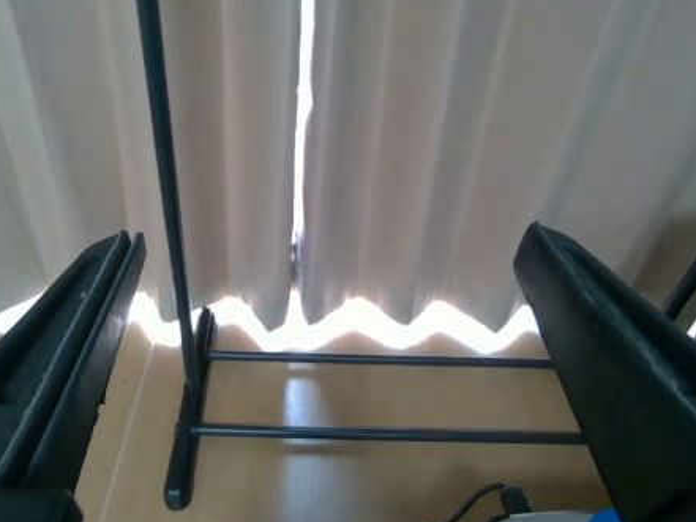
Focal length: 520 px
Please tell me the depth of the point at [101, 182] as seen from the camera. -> ~85.7 centimetres
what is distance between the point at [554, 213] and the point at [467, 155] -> ~20.1 centimetres
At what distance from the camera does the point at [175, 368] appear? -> ~96.9 centimetres
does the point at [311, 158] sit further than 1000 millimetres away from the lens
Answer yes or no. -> No
